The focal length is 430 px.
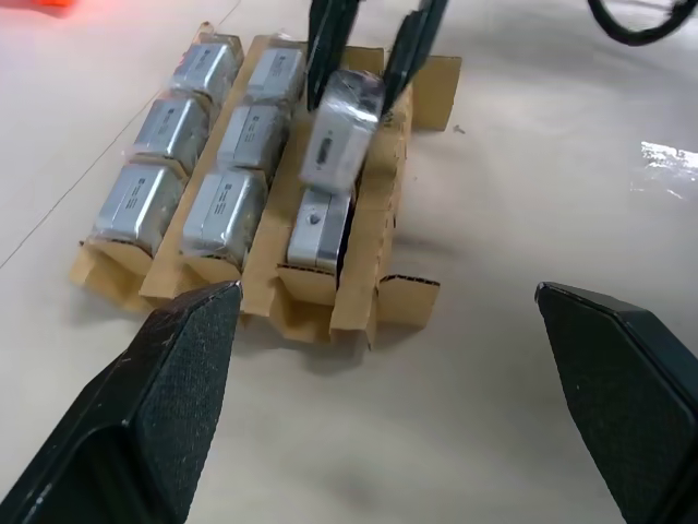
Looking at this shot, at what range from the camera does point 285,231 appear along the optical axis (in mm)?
193

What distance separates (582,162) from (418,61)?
0.474ft

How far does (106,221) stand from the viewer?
18.9 cm

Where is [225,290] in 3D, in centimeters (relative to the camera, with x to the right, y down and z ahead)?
(-2.6, 0.6, 9.1)

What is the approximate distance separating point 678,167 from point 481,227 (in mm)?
133

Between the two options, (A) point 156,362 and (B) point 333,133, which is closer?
(A) point 156,362

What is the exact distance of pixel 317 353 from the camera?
0.20 metres

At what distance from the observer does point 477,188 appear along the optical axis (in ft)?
0.82

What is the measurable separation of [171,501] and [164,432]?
0.036 ft

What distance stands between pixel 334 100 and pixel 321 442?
143mm

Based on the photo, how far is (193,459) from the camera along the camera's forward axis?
7.2 centimetres

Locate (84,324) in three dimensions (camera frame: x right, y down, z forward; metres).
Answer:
(-0.131, 0.030, 0.212)

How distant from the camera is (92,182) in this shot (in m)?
0.26

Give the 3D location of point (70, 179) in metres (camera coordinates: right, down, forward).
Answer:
(-0.168, -0.051, 0.256)

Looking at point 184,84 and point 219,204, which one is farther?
point 184,84

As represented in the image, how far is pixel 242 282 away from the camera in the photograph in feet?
0.61

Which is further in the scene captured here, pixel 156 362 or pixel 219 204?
pixel 219 204

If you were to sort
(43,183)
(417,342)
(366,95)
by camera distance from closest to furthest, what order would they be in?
1. (366,95)
2. (417,342)
3. (43,183)

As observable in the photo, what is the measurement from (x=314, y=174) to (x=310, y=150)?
0.035 feet

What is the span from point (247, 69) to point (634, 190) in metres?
0.24

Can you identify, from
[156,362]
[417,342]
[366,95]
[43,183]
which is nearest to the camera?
[156,362]

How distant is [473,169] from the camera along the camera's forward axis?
256 mm

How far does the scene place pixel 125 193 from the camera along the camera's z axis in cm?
19.5
